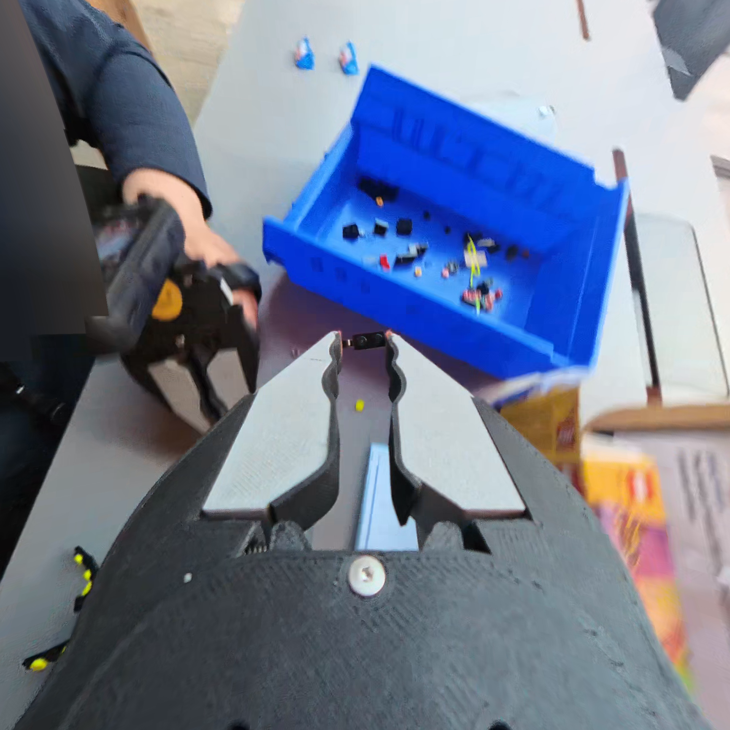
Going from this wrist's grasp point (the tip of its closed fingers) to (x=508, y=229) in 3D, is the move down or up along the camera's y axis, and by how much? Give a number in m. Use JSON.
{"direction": "up", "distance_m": 0.156}

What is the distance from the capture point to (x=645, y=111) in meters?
0.514

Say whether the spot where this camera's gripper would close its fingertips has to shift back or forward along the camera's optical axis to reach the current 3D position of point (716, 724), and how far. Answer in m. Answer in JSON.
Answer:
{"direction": "forward", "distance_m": 0.021}

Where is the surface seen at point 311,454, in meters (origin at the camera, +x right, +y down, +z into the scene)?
(-0.013, 0.022, 0.075)

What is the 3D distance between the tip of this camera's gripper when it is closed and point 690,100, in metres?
2.896

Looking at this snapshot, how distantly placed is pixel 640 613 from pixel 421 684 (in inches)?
1.51

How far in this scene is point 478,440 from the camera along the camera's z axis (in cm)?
8.0

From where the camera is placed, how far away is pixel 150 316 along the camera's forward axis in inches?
7.86

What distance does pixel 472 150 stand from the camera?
32.7cm

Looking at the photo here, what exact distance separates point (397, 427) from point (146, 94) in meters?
0.417

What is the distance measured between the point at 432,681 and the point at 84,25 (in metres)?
0.501

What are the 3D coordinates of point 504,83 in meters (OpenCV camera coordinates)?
(0.221, -0.445, 0.485)

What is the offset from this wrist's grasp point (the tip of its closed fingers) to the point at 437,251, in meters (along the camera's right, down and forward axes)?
(0.088, -0.123, 0.217)

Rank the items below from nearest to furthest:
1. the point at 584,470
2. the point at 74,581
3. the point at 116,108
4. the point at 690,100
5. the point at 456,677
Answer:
1. the point at 456,677
2. the point at 584,470
3. the point at 74,581
4. the point at 116,108
5. the point at 690,100

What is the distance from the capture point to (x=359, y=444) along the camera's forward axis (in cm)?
29.7

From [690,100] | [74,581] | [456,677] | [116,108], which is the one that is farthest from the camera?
[690,100]

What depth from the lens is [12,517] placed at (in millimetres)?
290

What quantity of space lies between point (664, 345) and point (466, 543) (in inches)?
18.71

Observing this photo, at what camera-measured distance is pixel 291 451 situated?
7.6 centimetres

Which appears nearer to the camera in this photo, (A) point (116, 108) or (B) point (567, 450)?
(B) point (567, 450)

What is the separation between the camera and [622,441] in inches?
9.30

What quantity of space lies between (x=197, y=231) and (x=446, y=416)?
0.871 feet

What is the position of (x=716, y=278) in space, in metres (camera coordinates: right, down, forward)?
(0.484, -0.120, 0.421)

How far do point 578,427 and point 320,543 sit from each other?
22.2 cm

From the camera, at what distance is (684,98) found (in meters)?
0.783

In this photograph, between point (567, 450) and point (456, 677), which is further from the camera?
point (567, 450)

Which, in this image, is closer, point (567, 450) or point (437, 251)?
point (567, 450)
